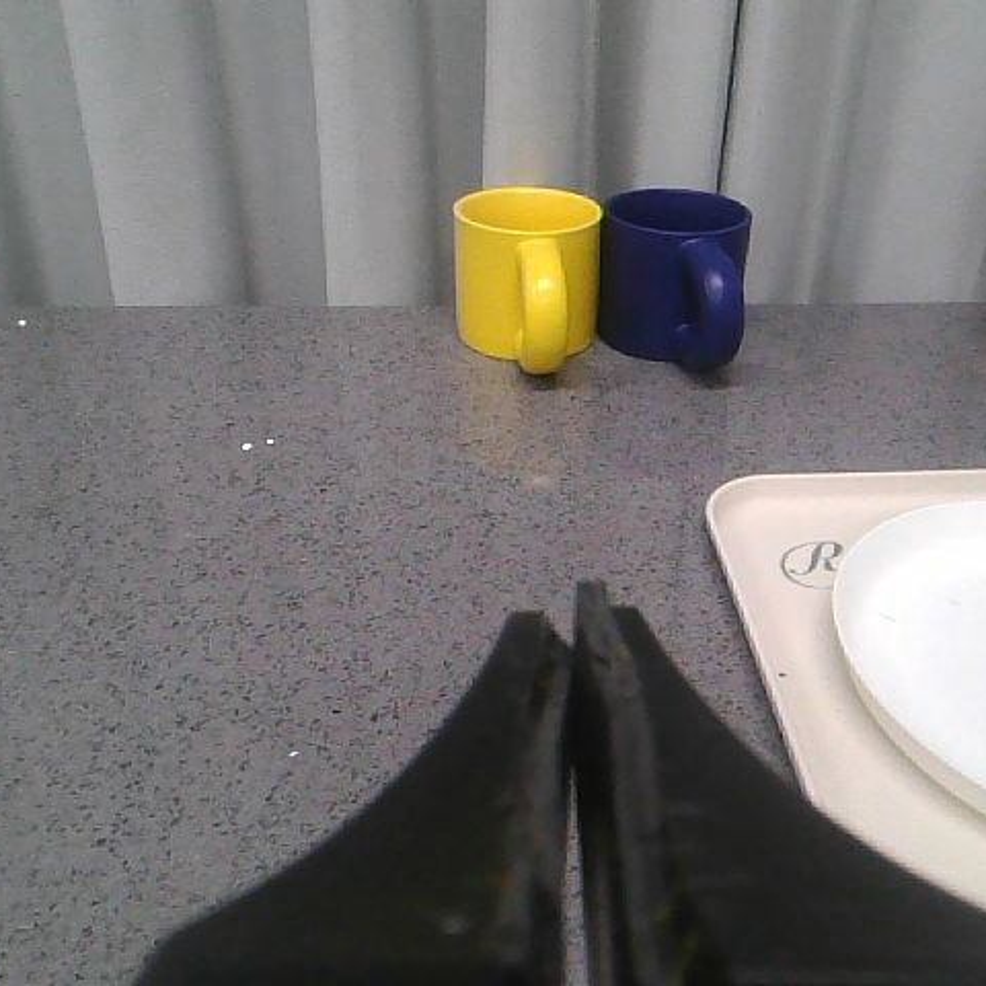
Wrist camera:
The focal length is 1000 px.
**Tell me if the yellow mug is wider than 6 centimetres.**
Yep

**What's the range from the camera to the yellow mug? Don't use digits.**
Fifty-six centimetres

